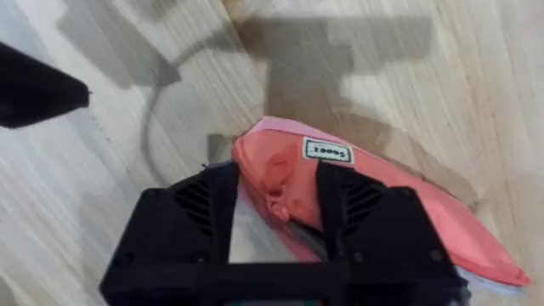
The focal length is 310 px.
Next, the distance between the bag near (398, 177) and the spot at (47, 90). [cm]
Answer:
21.2 cm
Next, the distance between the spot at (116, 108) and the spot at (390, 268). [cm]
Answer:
23.7 cm
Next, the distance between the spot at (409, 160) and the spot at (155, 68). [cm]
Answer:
22.3 cm
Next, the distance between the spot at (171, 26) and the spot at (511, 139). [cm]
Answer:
29.2 cm
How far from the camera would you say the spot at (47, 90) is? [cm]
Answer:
12.1 cm
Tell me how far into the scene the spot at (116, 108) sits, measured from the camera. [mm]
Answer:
254 mm
